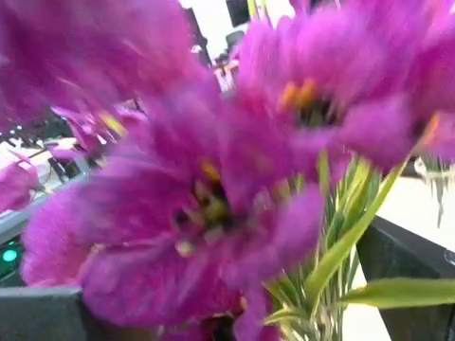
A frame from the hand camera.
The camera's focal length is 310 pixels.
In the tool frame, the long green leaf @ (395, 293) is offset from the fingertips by twenty-five millimetres right, one millimetre down and thirty-three millimetres back.
